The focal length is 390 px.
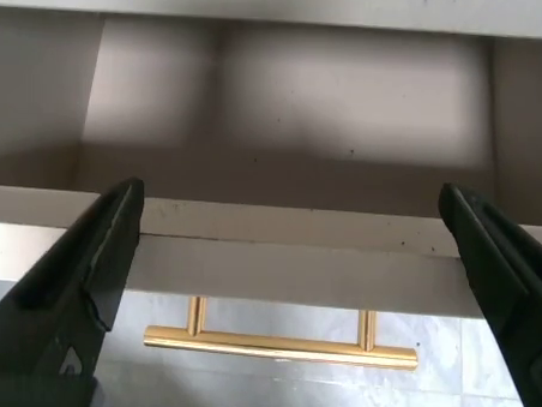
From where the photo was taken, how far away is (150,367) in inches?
23.83

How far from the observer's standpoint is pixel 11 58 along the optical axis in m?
0.23

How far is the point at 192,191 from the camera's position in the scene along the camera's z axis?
28.2cm

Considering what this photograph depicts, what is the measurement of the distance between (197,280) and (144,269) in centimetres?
1.8

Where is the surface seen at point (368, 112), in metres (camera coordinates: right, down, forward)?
(0.076, -0.071, 0.306)

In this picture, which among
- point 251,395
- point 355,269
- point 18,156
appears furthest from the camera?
point 251,395

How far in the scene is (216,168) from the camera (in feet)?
0.95

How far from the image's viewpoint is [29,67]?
0.788ft

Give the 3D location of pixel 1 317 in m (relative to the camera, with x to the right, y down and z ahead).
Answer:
(-0.051, 0.022, 0.073)

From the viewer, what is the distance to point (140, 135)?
29.8 cm

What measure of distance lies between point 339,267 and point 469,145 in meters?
0.22

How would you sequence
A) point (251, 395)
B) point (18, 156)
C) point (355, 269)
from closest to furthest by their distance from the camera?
point (355, 269)
point (18, 156)
point (251, 395)

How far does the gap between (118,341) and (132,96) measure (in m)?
0.45

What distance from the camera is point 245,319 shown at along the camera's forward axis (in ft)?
2.09

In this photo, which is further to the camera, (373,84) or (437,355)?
(437,355)

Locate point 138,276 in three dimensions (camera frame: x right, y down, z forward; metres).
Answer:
(-0.043, 0.024, 0.128)

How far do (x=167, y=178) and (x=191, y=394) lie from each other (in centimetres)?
44.4

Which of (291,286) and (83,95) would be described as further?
(83,95)

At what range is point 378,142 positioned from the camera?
302 millimetres

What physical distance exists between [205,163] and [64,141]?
100mm

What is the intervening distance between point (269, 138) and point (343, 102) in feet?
0.21

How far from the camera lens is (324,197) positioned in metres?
0.29

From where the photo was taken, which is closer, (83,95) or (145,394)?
(83,95)
